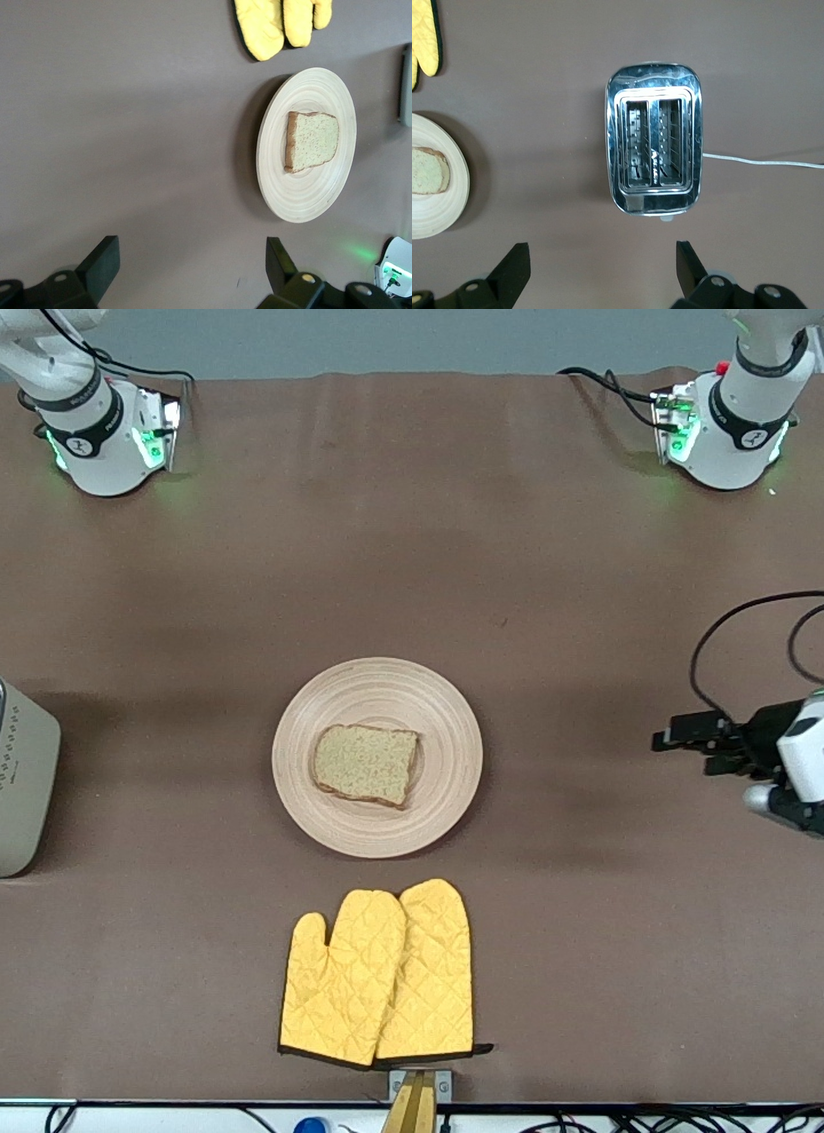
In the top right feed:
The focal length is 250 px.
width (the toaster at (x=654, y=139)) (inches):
6.0
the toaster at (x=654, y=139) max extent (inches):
9.9
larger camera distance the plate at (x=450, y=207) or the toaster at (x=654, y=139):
plate
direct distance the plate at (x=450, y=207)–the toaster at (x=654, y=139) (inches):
20.2
